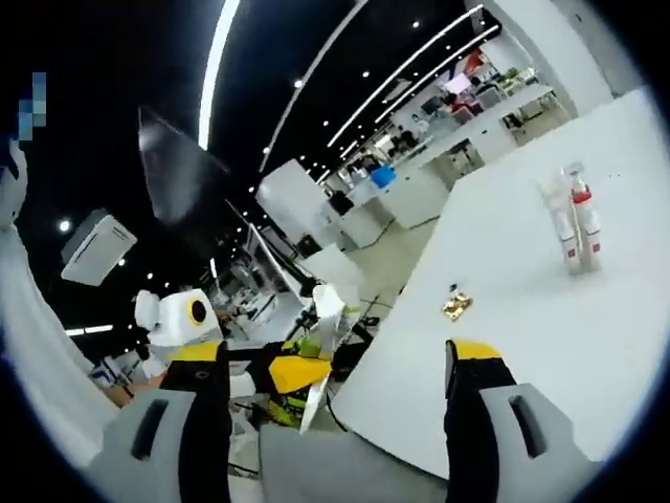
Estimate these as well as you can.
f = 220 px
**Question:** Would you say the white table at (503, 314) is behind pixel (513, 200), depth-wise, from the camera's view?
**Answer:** no

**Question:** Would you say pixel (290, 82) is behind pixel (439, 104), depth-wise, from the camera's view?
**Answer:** no

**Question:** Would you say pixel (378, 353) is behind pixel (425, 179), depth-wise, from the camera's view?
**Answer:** no

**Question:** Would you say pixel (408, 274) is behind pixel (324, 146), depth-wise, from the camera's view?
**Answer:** no

